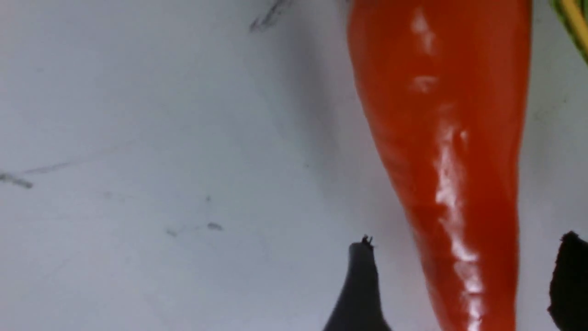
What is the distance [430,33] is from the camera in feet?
0.30

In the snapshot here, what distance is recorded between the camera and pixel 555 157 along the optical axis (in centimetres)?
14.4

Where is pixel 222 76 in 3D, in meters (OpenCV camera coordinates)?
(-0.024, -0.029, 0.125)

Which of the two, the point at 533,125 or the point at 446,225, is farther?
the point at 533,125

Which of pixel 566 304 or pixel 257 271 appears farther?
pixel 257 271

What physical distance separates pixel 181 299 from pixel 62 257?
40mm

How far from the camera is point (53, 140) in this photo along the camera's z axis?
12.4 centimetres

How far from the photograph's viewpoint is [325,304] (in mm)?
151

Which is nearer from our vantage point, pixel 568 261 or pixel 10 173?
pixel 568 261

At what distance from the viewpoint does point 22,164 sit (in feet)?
0.41

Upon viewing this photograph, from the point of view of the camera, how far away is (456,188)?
106 mm

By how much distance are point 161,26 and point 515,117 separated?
9.8 centimetres

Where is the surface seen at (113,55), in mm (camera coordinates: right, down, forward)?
(-54, -34, 120)

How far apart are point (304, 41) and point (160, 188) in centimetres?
6.4

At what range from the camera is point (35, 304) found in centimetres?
13.7

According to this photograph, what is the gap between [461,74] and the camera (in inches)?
3.70

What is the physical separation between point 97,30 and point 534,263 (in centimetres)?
16.6

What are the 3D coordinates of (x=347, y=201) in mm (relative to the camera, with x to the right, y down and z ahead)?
(15, 10, 140)

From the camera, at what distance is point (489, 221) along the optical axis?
110mm

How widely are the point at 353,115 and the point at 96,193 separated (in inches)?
3.29

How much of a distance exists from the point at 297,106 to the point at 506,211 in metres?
0.07
